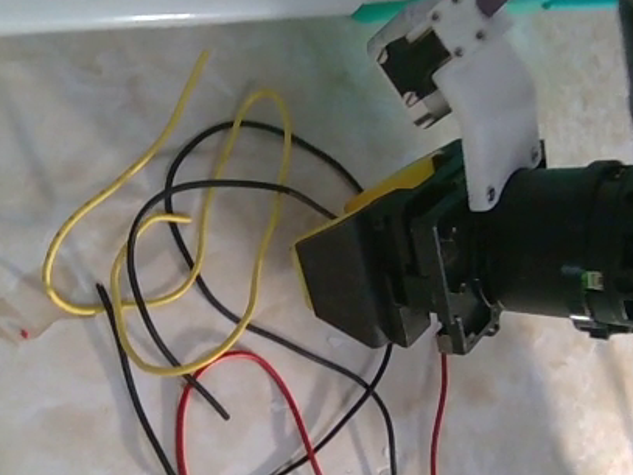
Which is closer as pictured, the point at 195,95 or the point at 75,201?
the point at 75,201

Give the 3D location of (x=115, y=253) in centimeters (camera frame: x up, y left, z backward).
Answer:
(-0.7, 8.9, -26.4)

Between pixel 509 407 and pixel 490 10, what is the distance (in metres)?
0.282

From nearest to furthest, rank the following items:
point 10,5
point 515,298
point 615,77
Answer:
point 10,5 < point 515,298 < point 615,77

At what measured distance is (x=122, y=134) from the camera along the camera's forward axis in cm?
27.7

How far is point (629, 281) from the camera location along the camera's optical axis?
0.210 metres

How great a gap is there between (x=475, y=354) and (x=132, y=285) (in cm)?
24.0

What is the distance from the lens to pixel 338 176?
1.172ft

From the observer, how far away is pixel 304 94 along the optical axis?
1.153ft

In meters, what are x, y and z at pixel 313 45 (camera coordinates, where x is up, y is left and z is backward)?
(0.108, 0.003, -0.362)

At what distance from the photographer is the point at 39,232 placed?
24.5 centimetres

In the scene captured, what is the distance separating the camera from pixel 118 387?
0.253 m

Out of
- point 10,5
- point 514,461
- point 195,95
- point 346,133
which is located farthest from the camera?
point 514,461

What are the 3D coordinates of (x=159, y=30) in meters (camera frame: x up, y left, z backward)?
(0.101, 0.077, -0.299)

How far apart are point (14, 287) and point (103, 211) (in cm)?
5.2

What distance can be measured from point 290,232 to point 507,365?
0.195 m

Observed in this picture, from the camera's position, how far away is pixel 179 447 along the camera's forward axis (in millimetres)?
263

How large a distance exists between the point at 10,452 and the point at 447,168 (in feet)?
0.679

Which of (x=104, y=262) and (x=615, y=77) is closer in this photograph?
(x=104, y=262)

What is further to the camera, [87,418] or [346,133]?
[346,133]

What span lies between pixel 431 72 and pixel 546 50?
0.338 metres

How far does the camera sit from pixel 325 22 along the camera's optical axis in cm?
37.2

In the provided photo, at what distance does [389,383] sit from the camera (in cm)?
35.5
